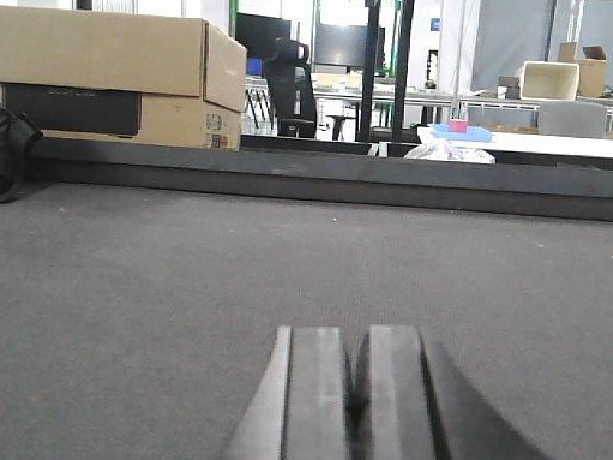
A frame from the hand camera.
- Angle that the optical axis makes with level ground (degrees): 17 degrees
